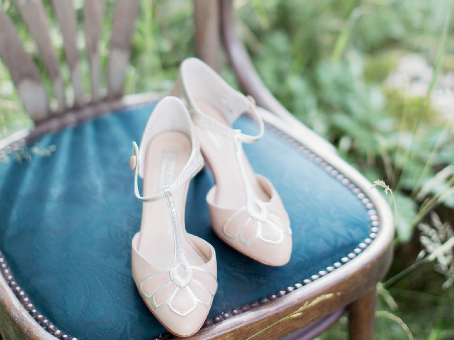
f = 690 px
The camera sees the nude leather shoe located at (164, 223) at a depth of 66cm.
The camera sees the spot at pixel (105, 198) at a depth of 69cm.
The camera sees the spot at pixel (272, 321) at a depth of 60cm.
The camera sees the spot at pixel (52, 249) at a depth of 63cm.
The camera sees the spot at pixel (307, 278) at a depth of 63cm.
